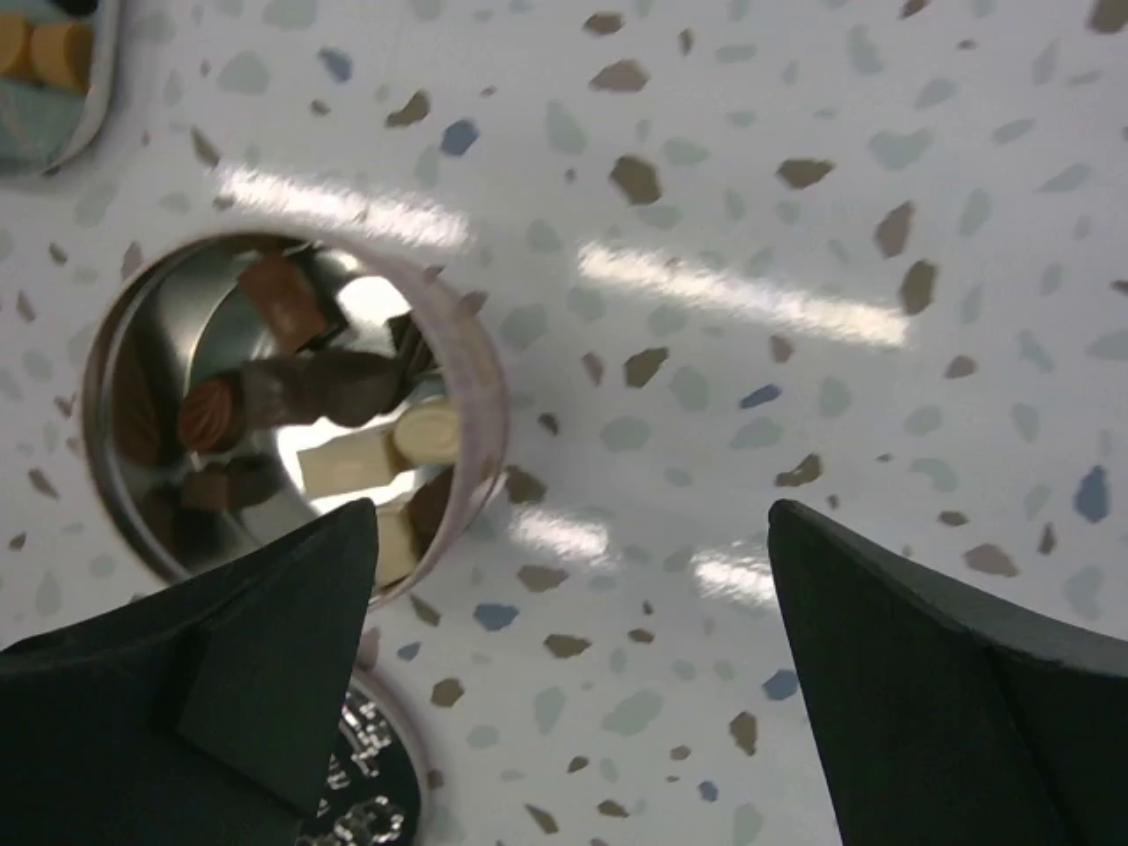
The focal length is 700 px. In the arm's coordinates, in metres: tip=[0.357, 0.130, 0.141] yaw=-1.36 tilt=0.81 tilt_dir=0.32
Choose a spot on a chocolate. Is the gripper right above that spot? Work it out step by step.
Chocolate: pixel (208, 422)
Where the gripper would land: (612, 455)
Offset right in the image ≈ -0.156 m
Offset up in the image ≈ 0.014 m
Image right, in the arm's axes = (cos(yaw), sin(yaw)) = (cos(-1.36), sin(-1.36)) = (0.209, -0.978)
Image up, in the arm's axes = (-sin(yaw), cos(yaw)) = (0.978, 0.209)
Move = offset right * image right + offset up * image up = -0.156 * (0.209, -0.978) + 0.014 * (0.978, 0.209) = (-0.019, 0.155) m
Target = tip + move = (0.357, 0.130) + (-0.019, 0.155) = (0.338, 0.285) m
Length of the move = sqrt((-0.019)^2 + 0.155^2) = 0.156 m
Lined up (within 0.02 m)? 0.156 >= 0.02, so no
